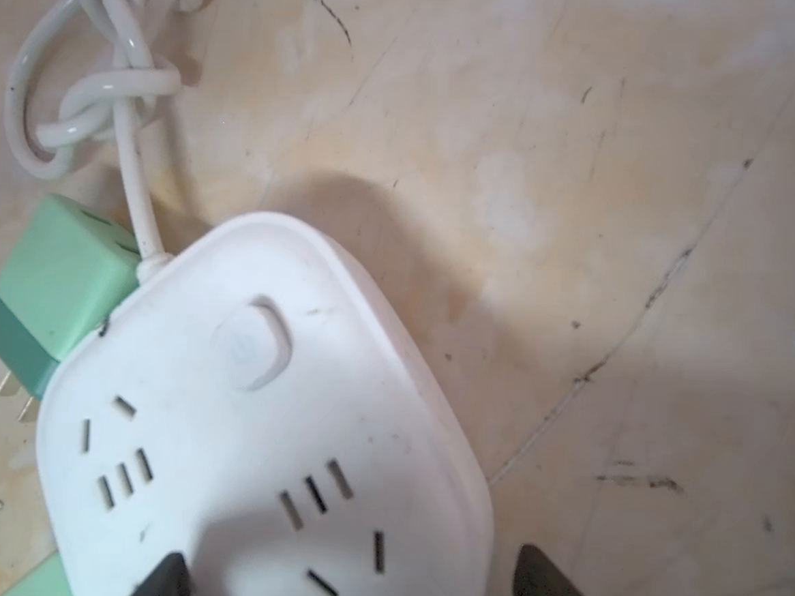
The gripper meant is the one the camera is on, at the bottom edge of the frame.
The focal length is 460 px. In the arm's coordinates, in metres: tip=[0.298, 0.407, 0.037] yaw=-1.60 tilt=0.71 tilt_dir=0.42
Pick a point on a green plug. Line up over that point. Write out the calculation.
Green plug: at (54, 290)
Going straight down, the gripper lands at: (342, 581)
Error right in the picture ≈ -0.086 m
Error up in the picture ≈ 0.063 m
Picture right, in the arm's axes = (cos(yaw), sin(yaw)) = (cos(-1.60), sin(-1.60)) = (-0.029, -1.000)
Picture up, in the arm's axes = (-sin(yaw), cos(yaw)) = (1.000, -0.029)
Move = error right · picture right + error up · picture up = -0.086 · (-0.029, -1.000) + 0.063 · (1.000, -0.029) = (0.065, 0.084) m
Goal = tip + move = (0.298, 0.407) + (0.065, 0.084) = (0.363, 0.491) m
Length of the move = √(0.065² + 0.084²) = 0.106 m
Lined up before the move (within 0.02 m)? 0.106 ≥ 0.02, so no
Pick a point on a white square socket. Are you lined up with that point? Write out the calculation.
White square socket: at (251, 431)
Going straight down, the gripper lands at: (342, 581)
Error right in the picture ≈ -0.018 m
Error up in the picture ≈ 0.028 m
Picture right, in the arm's axes = (cos(yaw), sin(yaw)) = (cos(-1.60), sin(-1.60)) = (-0.029, -1.000)
Picture up, in the arm's axes = (-sin(yaw), cos(yaw)) = (1.000, -0.029)
Move = error right · picture right + error up · picture up = -0.018 · (-0.029, -1.000) + 0.028 · (1.000, -0.029) = (0.029, 0.017) m
Goal = tip + move = (0.298, 0.407) + (0.029, 0.017) = (0.327, 0.424) m
Length of the move = √(0.029² + 0.017²) = 0.034 m
Lined up (within 0.02 m)? 0.034 ≥ 0.02, so no
